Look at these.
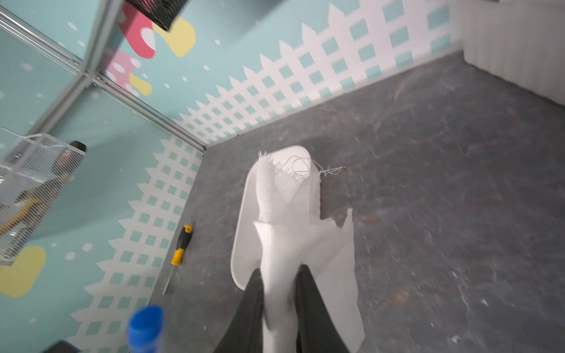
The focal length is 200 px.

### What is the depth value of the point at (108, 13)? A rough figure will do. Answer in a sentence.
From the lens, the point at (108, 13) is about 436 millimetres away.

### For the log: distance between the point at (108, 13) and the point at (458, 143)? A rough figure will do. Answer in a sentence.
The point at (458, 143) lies at a distance from the point at (108, 13) of about 715 millimetres.

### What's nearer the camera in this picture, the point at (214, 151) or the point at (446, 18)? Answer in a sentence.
Of the point at (214, 151) and the point at (446, 18), the camera is closer to the point at (446, 18).

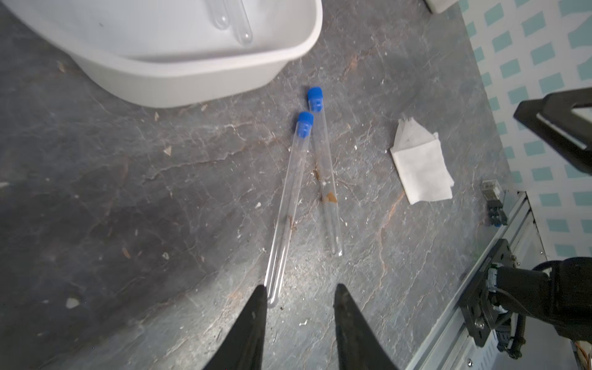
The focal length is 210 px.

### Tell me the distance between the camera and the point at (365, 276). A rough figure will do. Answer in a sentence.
Measured from the camera, the point at (365, 276) is 219 millimetres away.

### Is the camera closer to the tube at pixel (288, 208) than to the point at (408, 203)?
yes

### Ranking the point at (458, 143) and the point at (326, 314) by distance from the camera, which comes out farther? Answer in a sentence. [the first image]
Between the point at (458, 143) and the point at (326, 314), the one lying at greater depth is the point at (458, 143).

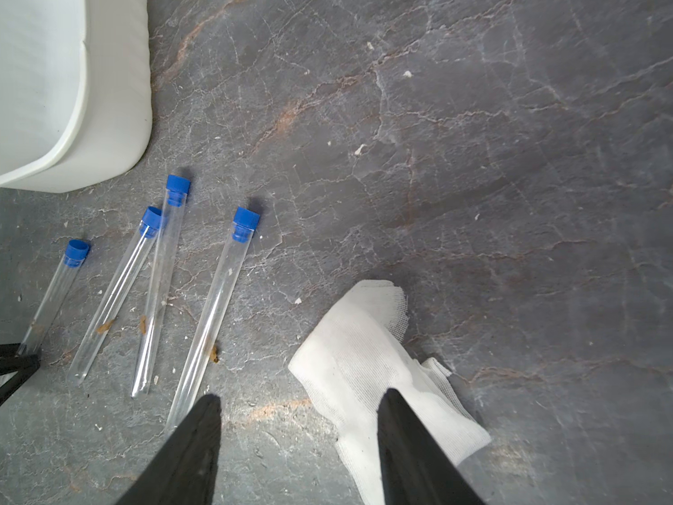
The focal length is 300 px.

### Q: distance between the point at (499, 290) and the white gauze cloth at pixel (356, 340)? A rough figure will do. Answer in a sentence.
As the crow flies, the point at (499, 290) to the white gauze cloth at pixel (356, 340) is 77 millimetres.

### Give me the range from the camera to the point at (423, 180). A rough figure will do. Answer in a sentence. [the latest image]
Measured from the camera, the point at (423, 180) is 177 millimetres away.

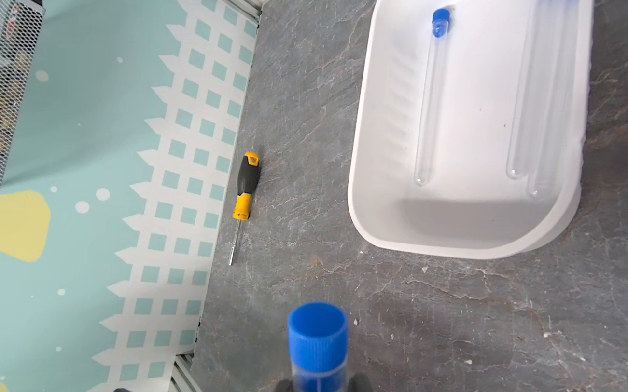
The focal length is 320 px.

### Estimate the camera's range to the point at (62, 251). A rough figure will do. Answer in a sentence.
The camera's distance to the point at (62, 251) comes out to 549 millimetres.

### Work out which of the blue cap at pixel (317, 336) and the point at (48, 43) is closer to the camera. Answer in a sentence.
Comparing the blue cap at pixel (317, 336) and the point at (48, 43), the smaller distance from the camera belongs to the blue cap at pixel (317, 336).

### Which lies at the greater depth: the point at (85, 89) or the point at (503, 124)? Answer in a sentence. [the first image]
Between the point at (503, 124) and the point at (85, 89), the one that lies farther from the camera is the point at (85, 89).

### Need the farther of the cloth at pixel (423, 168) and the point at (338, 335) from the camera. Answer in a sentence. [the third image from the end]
Depth comparison of the cloth at pixel (423, 168) and the point at (338, 335): the farther is the cloth at pixel (423, 168).

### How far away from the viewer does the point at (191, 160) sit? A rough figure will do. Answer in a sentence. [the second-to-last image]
The point at (191, 160) has a depth from the camera of 217 millimetres.

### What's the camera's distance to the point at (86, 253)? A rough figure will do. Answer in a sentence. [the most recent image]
The z-distance from the camera to the point at (86, 253) is 572 millimetres.

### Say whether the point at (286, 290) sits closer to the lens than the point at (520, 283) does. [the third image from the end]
yes

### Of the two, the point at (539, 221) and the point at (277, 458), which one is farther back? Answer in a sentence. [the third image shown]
When the point at (539, 221) and the point at (277, 458) are compared by camera distance, the farther is the point at (277, 458).

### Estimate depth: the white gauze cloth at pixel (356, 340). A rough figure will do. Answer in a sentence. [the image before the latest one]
The camera is separated from the white gauze cloth at pixel (356, 340) by 152 millimetres.

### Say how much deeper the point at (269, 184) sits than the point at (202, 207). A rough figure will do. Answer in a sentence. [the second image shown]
The point at (269, 184) is farther from the camera than the point at (202, 207) by 29 millimetres.

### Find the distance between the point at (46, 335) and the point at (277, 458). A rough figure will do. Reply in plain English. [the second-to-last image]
Straight-line distance, the point at (46, 335) to the point at (277, 458): 246 millimetres.

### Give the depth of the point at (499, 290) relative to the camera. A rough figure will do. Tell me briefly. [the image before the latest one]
The point at (499, 290) sits 167 millimetres from the camera.

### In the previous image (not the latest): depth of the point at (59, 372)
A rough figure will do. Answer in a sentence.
Along the camera's viewing axis, the point at (59, 372) is 242 millimetres out.

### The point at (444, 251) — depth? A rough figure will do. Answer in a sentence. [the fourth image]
The camera is separated from the point at (444, 251) by 210 millimetres.

